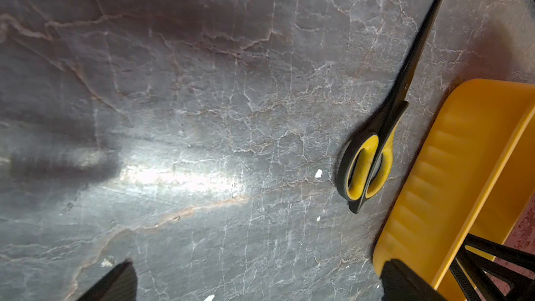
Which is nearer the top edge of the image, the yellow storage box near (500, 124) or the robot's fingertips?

the yellow storage box near (500, 124)

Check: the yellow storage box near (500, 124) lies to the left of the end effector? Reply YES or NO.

NO

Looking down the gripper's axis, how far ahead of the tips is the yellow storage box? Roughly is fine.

approx. 0.12 m

